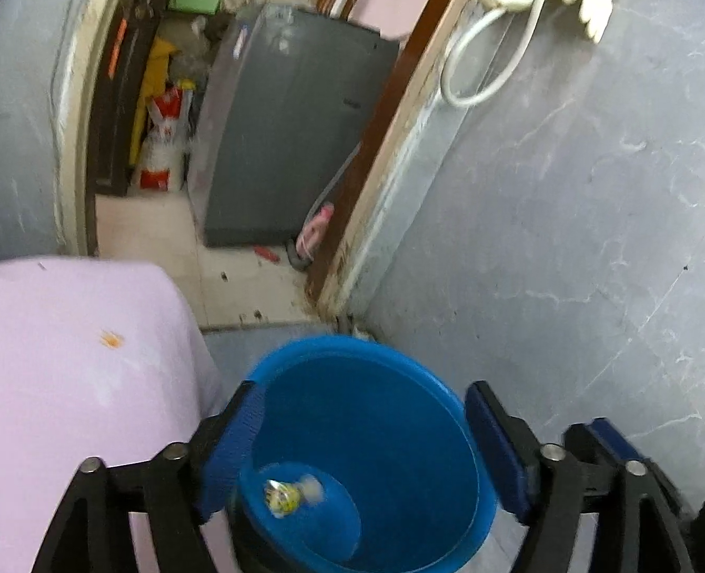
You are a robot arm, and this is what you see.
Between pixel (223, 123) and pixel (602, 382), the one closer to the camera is pixel (602, 382).
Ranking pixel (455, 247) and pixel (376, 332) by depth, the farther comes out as pixel (376, 332).
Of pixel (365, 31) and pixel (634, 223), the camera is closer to pixel (634, 223).
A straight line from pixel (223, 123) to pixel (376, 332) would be 79.5 centimeters long.
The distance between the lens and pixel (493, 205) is 63.8 centimeters.
